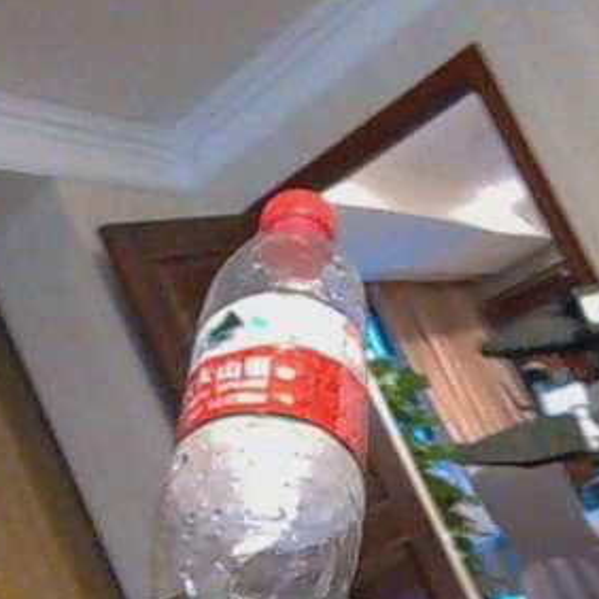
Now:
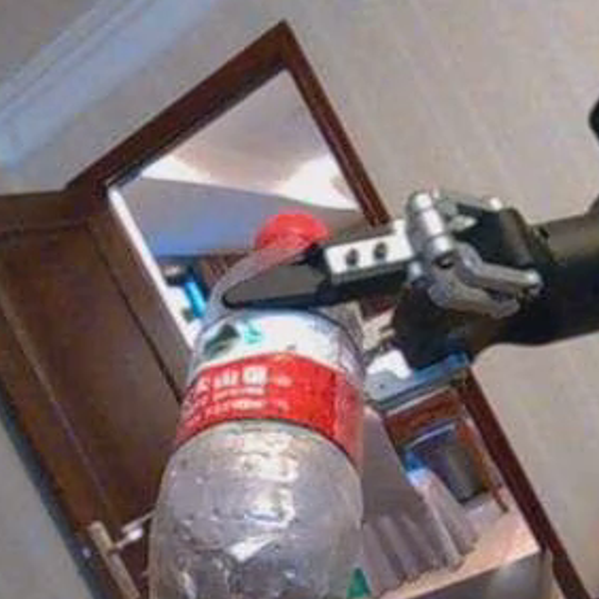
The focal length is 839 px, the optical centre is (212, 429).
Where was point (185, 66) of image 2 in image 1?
[371, 91]
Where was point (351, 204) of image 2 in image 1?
[538, 232]
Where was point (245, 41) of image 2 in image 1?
[434, 63]
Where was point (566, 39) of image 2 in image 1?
out of view
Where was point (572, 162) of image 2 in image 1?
out of view
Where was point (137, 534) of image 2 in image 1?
hidden
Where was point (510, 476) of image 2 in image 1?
out of view
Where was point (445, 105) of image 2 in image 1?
out of view
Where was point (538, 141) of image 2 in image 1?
out of view
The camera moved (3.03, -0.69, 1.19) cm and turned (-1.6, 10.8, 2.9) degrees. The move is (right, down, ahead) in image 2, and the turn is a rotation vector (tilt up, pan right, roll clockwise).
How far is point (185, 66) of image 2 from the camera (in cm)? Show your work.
Match in image 1: (371, 91)
Lens distortion: small
Without the rotation = (371, 91) rotated by (1.6, -10.8, -2.9) degrees = (194, 65)
Parallax in x = 194 - 185 = 9 px, too small to triangulate
Depth by eye ≈ 265.5 cm
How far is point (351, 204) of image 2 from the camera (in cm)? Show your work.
Match in image 1: (538, 232)
Lens distortion: small
Without the rotation = (538, 232) rotated by (1.6, -10.8, -2.9) degrees = (358, 206)
Parallax in x = 358 - 351 = 7 px, too small to triangulate
Depth by eye ≈ 263.8 cm
